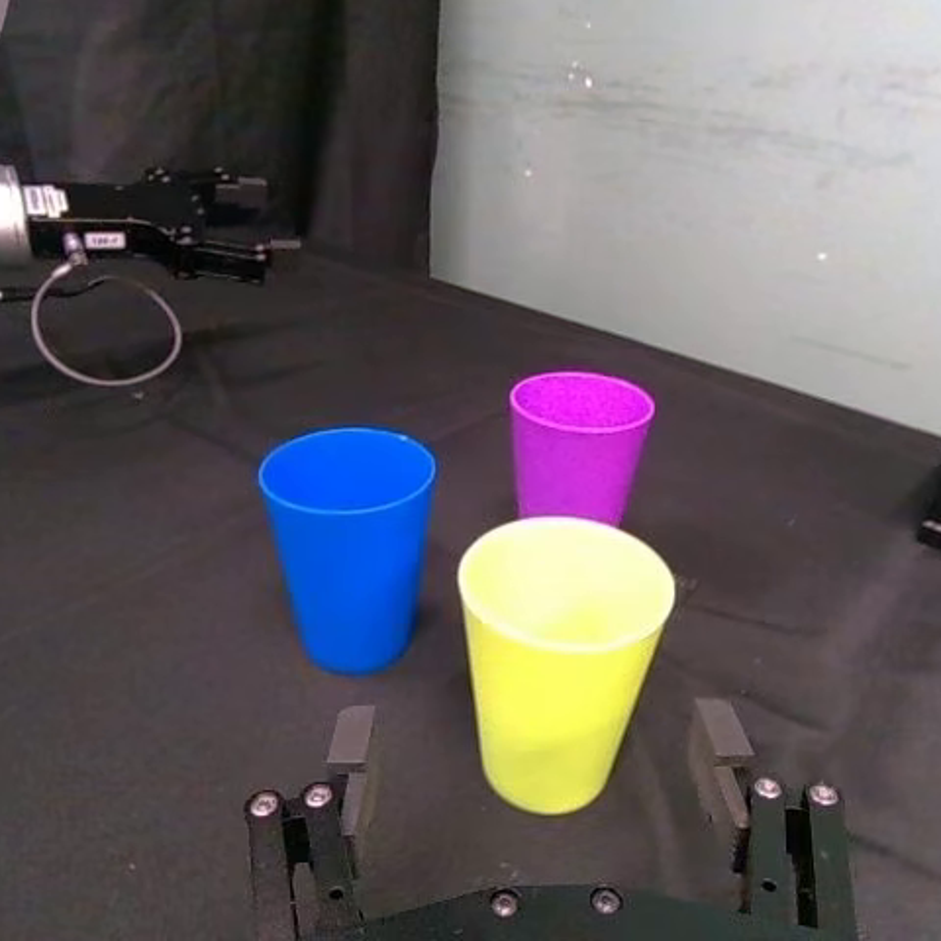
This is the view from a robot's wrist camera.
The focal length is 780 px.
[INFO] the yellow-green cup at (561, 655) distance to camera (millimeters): 207
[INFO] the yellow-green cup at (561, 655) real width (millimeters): 55
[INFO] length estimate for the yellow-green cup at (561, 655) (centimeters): 9
